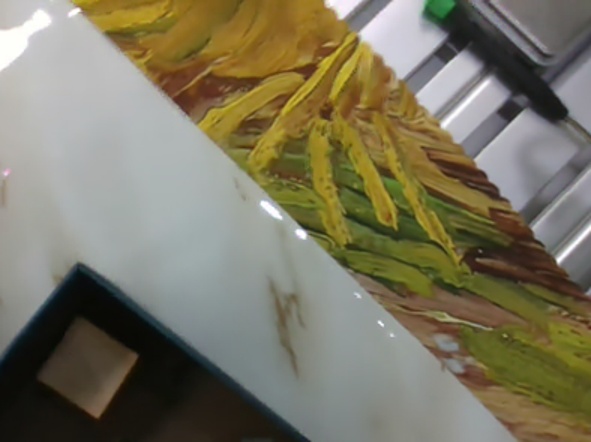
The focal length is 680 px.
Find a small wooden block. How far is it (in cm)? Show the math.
Pixel: (87, 367)
Endpoints: (67, 398), (109, 335)
Apparent size = √((109 − 67)² + (398 − 335)²) = 76 px
True size ≈ 3.1 cm
Distance from the camera = focal length × true size ÷ apparent size = 680 × 3.1 ÷ 76 = 27.7 cm
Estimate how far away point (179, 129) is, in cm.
31.4
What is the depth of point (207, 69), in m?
0.318
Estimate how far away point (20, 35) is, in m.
0.320
